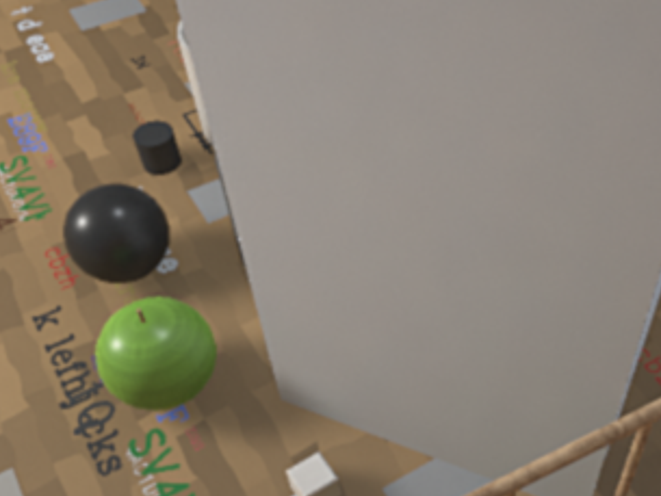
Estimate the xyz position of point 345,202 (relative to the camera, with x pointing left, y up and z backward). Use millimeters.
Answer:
(-7, 19, -365)

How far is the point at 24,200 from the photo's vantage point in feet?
2.210

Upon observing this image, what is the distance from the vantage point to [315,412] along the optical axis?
0.519m

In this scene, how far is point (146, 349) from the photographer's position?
1.610 feet

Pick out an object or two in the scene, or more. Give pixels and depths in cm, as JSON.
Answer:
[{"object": "block", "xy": [313, 481], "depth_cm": 46.4}, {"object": "cap", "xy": [157, 148], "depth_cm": 66.1}, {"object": "ball", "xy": [115, 232], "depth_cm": 56.0}]

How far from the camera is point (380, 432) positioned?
19.59 inches

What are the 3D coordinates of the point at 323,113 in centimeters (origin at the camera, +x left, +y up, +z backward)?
(0.2, 5.1, -33.4)

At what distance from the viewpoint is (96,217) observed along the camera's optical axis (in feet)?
1.840

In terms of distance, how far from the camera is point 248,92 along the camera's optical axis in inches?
13.65

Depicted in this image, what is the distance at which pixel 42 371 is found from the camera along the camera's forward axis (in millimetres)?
562

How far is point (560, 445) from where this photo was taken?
1.366 feet
